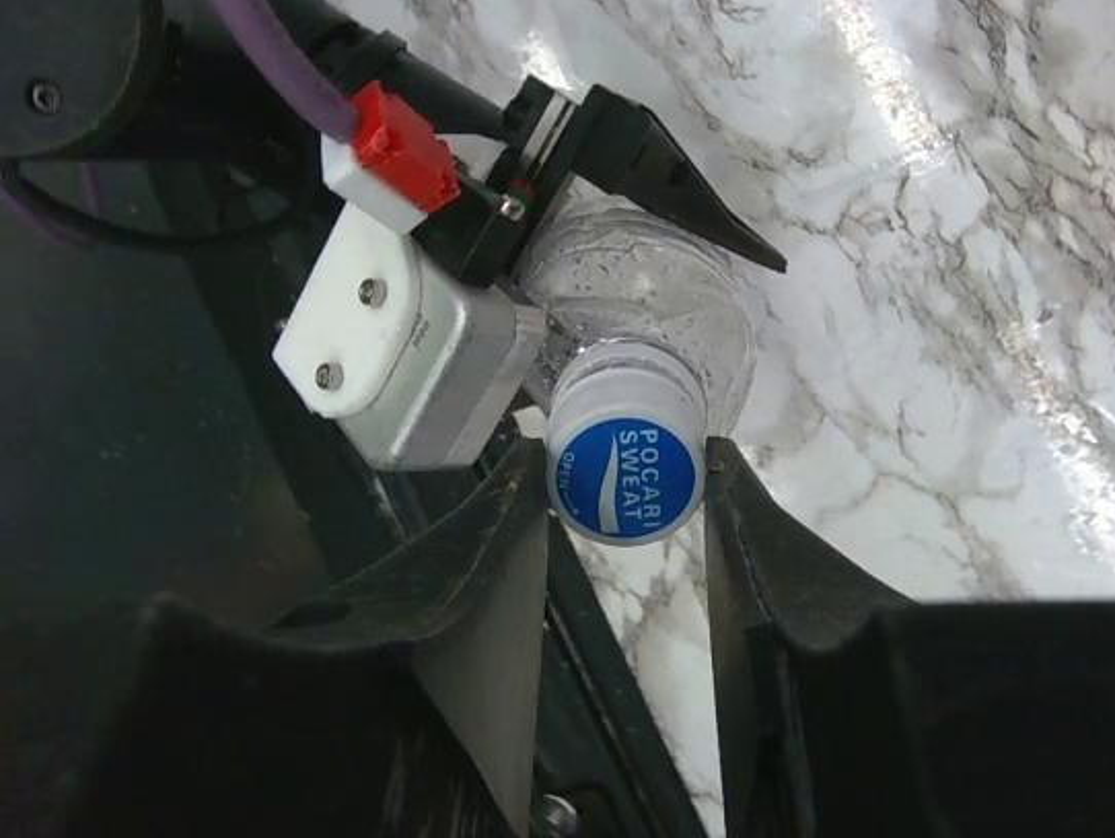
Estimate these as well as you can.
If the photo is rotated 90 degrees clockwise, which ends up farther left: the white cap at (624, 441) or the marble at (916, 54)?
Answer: the white cap
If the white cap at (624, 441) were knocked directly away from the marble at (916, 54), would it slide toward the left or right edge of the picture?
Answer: left
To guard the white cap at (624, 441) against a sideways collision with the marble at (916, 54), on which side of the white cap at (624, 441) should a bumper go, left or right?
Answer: right
